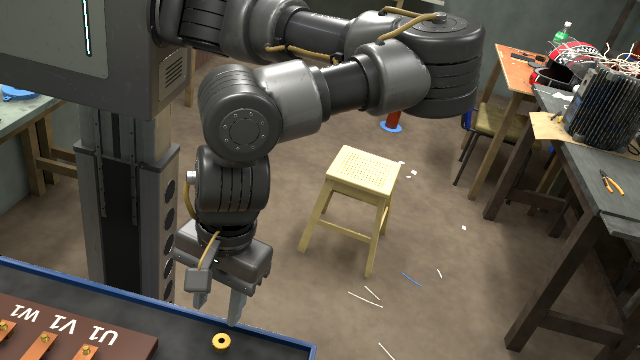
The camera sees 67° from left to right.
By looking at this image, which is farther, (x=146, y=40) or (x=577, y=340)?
(x=577, y=340)

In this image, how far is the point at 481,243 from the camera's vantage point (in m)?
2.61

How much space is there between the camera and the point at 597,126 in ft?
6.21

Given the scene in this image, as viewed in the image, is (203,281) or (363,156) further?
(363,156)

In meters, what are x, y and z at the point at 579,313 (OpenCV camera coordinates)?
(1.244, 0.640, 2.305)

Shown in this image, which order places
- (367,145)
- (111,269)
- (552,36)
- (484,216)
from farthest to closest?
(552,36) > (367,145) > (484,216) > (111,269)

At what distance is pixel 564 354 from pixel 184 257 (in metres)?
2.04

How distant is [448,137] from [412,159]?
21.45 inches

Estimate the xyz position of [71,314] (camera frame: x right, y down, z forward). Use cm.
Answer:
(-34.2, 18.5, 66.3)

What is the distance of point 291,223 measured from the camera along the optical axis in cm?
244.4

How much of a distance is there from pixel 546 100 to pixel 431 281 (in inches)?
40.31

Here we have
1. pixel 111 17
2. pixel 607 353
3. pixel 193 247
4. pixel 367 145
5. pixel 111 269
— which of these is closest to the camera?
pixel 193 247

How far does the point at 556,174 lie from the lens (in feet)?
9.04

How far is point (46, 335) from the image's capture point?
60.7cm

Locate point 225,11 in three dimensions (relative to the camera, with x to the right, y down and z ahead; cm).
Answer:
(-13.8, -24.6, 70.2)

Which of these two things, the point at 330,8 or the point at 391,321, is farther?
the point at 330,8

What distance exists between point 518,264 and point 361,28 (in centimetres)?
228.5

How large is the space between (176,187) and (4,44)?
55.0cm

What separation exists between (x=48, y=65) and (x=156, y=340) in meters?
0.48

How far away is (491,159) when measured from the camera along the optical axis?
2.78 meters

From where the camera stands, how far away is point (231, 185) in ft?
1.59

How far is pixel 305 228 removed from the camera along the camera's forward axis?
87.48 inches

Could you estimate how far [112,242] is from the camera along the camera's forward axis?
1258 mm
